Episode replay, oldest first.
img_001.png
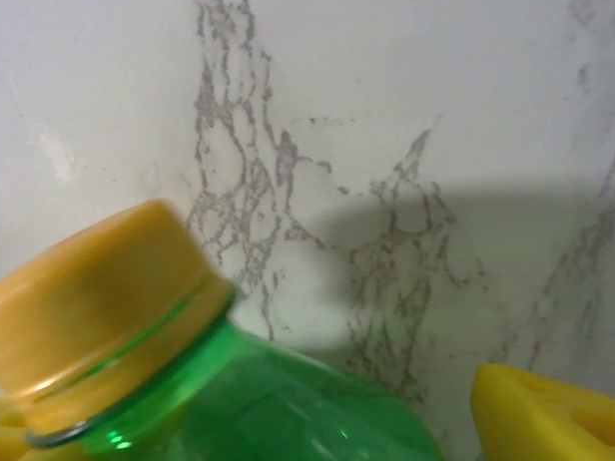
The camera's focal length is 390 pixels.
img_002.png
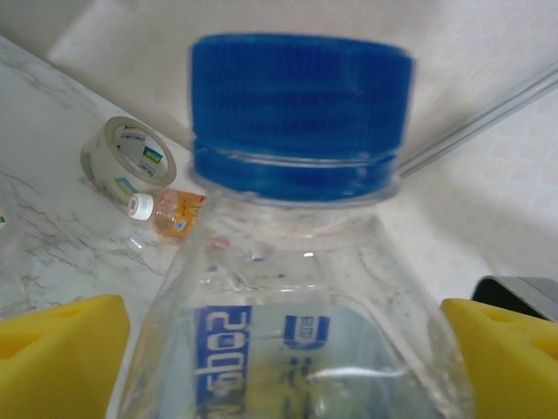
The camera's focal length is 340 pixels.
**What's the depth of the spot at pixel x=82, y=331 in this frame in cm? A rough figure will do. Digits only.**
8

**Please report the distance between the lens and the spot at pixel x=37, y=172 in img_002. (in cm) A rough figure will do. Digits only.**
34

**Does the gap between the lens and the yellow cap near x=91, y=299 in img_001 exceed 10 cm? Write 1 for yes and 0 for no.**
0

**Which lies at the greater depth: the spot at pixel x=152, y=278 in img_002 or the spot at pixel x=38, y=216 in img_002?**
spot at pixel x=152, y=278 in img_002

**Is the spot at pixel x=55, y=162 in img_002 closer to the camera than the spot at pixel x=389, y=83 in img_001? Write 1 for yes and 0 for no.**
0

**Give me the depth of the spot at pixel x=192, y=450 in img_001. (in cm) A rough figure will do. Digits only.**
6

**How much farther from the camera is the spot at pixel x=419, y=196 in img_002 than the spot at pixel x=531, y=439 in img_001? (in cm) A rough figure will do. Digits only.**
70

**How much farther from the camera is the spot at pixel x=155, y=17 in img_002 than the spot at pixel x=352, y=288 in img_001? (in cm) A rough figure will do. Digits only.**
33

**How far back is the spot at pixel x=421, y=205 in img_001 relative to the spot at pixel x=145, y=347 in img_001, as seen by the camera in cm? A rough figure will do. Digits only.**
2

